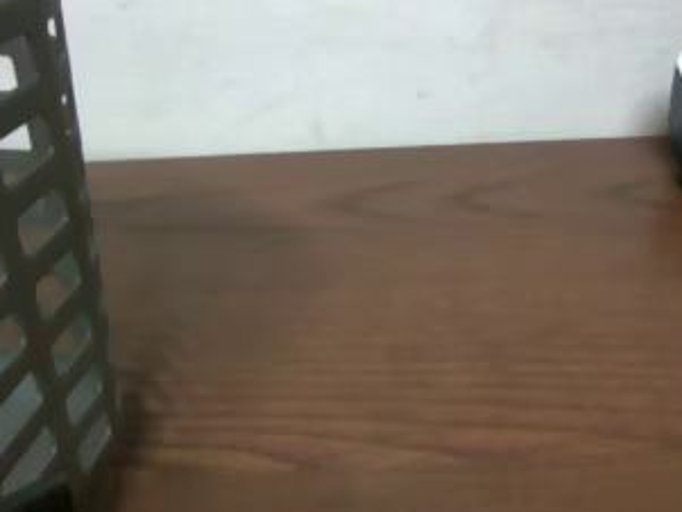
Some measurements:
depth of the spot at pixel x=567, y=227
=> The depth is 18.8in.
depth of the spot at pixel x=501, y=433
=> The depth is 12.9in.
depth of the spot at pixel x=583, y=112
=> The depth is 23.4in.
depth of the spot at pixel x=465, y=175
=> The depth is 22.0in.
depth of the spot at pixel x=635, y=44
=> The depth is 22.2in.
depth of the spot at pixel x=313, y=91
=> The depth is 23.7in.
